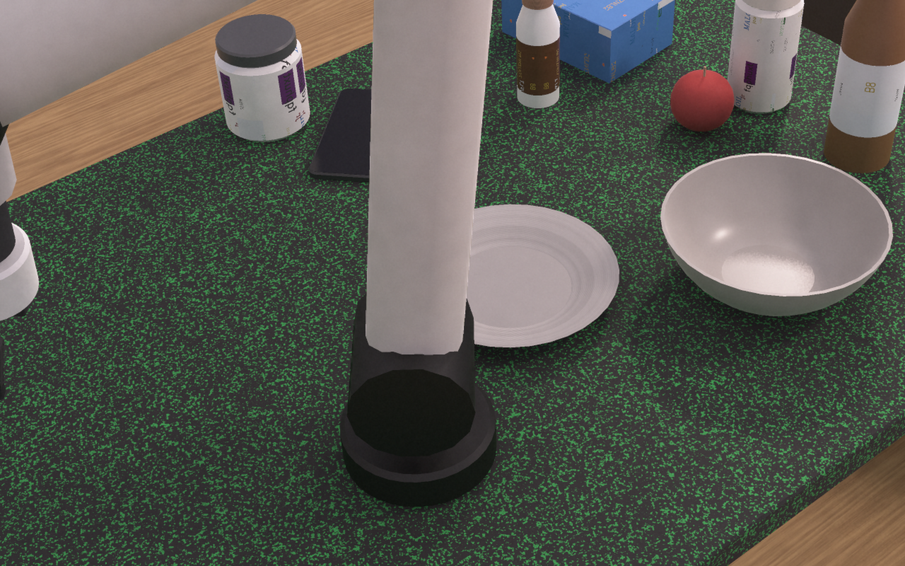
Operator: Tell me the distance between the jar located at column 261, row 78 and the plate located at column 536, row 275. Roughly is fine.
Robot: Taking depth into account, the jar located at column 261, row 78 and the plate located at column 536, row 275 are 1 ft apart.
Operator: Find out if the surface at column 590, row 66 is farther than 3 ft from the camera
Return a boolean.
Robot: true
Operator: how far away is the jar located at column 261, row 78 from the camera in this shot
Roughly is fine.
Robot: The distance between the lens and the jar located at column 261, row 78 is 4 ft.
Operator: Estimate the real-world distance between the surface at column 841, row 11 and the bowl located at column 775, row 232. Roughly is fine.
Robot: The bowl located at column 775, row 232 lies at a distance from the surface at column 841, row 11 of about 2 ft.
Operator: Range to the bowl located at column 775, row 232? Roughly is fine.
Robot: The camera is separated from the bowl located at column 775, row 232 by 4 ft.
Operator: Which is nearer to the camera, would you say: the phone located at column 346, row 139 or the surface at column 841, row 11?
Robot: In the depth comparison of the phone located at column 346, row 139 and the surface at column 841, row 11, the closer one is the phone located at column 346, row 139.
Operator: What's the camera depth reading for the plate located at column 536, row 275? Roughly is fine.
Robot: Relative to the camera, the plate located at column 536, row 275 sits at a depth of 4 ft.
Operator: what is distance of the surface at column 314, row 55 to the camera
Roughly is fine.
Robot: The camera sees the surface at column 314, row 55 at a depth of 9 ft.
